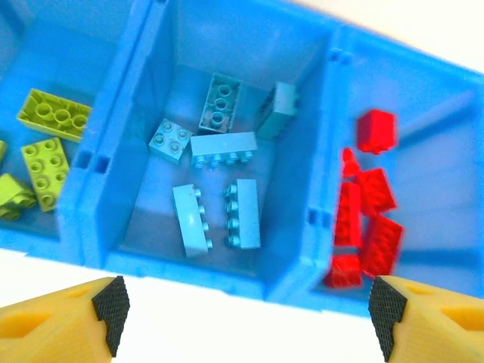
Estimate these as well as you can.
1. Is the straight-line distance from the robot's fingertips to the small green brick seen at (44, 156) at most 400 millimetres? Answer yes or no.
yes
2. Horizontally in the photo, is the path from the small green brick seen at (44, 156) to the red lego seen at (376, 125) to the right or to the left?
right
3. In the direction the gripper is pointing, would moving 500 millimetres leave the fingertips short of the red lego seen at (376, 125)? Answer yes or no.
no
